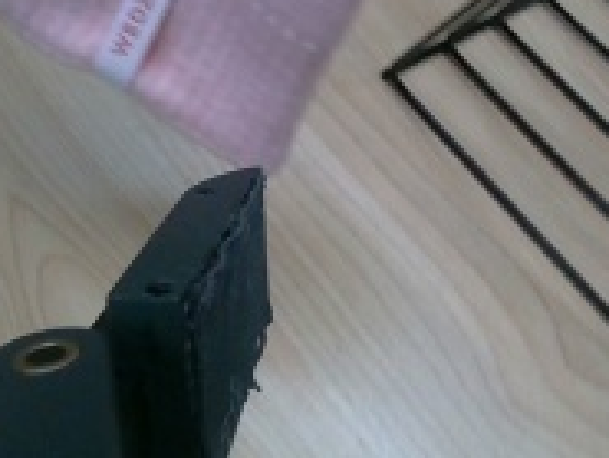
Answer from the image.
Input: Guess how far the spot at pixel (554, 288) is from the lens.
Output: 0.260 m
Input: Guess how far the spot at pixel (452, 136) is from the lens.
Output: 0.292 m
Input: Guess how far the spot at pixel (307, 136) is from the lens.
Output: 0.293 m
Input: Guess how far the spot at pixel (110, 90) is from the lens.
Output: 0.305 m
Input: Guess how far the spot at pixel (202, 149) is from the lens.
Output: 0.291 m
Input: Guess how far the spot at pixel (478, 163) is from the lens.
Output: 0.286 m
